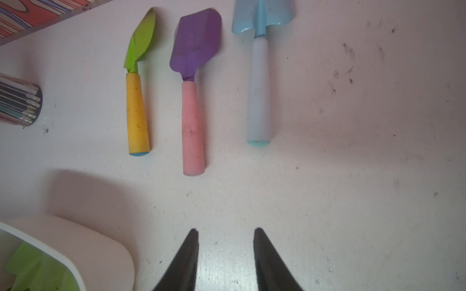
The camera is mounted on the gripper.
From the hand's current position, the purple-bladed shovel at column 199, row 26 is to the left.
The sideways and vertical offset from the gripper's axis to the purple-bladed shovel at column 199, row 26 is 1 in left and 5 in up.
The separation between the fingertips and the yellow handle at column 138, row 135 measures 7 in.
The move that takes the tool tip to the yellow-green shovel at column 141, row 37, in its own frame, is 5 in left, 4 in up and 8 in forward.
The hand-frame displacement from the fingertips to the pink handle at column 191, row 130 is 2 in left, 1 in up and 4 in forward.
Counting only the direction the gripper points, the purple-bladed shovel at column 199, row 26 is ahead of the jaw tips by 7 in.
